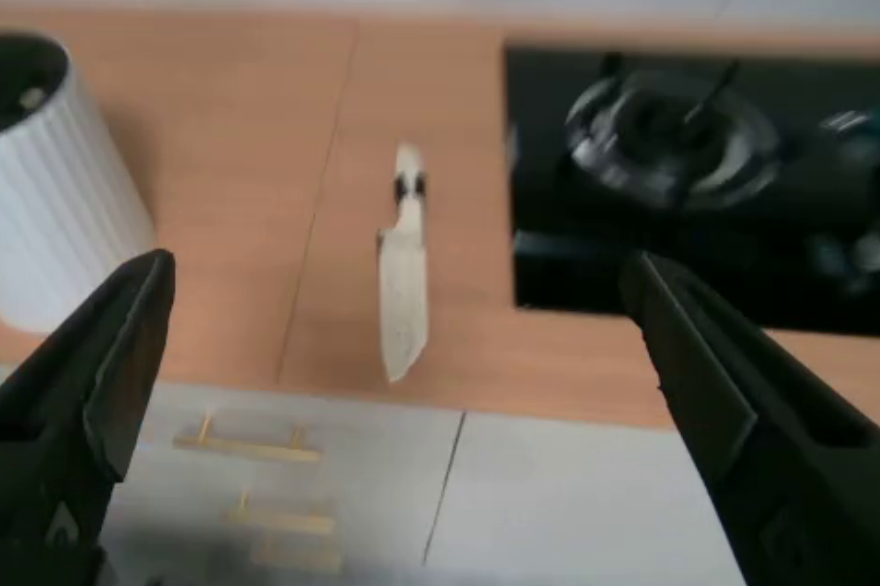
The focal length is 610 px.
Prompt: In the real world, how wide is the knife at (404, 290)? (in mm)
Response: 42 mm

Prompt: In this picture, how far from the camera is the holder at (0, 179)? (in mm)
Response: 383 mm

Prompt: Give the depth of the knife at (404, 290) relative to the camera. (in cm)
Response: 51.0 cm

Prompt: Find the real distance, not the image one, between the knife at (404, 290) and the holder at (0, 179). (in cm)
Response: 30.5 cm

